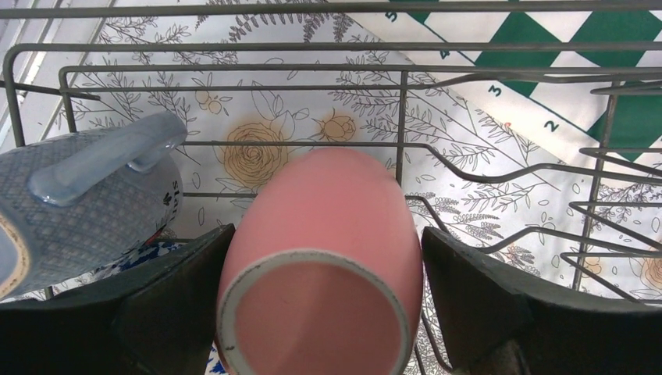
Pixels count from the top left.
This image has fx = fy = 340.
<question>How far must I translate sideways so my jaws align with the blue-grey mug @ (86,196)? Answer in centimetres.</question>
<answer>Around 9.6 cm to the left.</answer>
